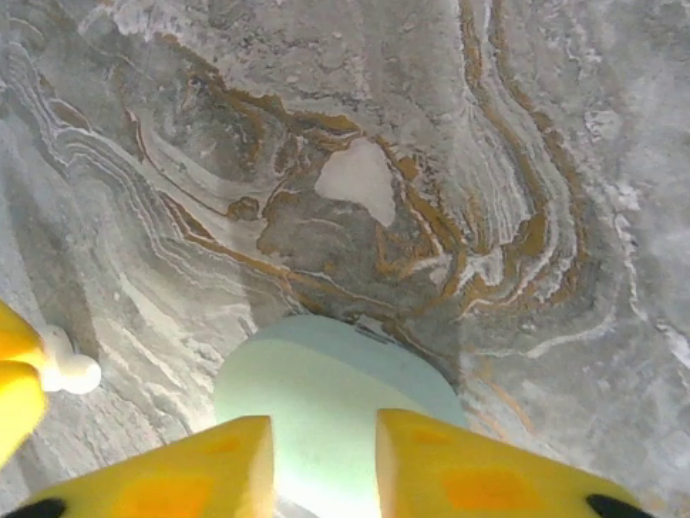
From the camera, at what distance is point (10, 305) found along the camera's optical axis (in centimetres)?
19.2

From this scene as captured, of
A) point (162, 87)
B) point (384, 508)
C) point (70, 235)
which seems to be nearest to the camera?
point (384, 508)

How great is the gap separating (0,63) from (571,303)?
17.9 centimetres

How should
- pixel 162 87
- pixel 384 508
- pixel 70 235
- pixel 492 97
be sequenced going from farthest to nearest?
pixel 70 235 → pixel 162 87 → pixel 492 97 → pixel 384 508

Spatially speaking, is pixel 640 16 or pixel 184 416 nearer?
pixel 640 16

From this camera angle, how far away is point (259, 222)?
0.147 m

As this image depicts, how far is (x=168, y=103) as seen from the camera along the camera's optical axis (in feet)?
0.486

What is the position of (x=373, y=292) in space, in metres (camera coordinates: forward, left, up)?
(0.140, -0.007, -0.008)

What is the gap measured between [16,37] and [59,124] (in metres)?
0.030

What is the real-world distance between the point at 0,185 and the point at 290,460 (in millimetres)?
136

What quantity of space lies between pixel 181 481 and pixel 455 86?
0.094 metres

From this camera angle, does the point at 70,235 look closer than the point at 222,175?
No

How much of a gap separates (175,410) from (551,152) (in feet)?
0.434

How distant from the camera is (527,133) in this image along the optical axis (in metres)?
0.118

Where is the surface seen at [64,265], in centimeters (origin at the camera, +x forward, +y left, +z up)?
(17.8, 9.2, -0.2)

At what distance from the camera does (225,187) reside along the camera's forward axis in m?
0.148

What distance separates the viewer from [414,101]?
125 millimetres

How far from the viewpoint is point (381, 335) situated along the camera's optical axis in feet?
0.466

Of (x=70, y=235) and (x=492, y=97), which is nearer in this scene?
(x=492, y=97)

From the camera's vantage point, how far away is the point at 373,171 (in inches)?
5.21

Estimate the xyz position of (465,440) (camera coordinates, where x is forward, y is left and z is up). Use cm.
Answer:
(8.0, -1.7, -2.5)

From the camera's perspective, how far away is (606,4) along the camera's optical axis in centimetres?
10.7

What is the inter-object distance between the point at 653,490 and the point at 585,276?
5.0cm
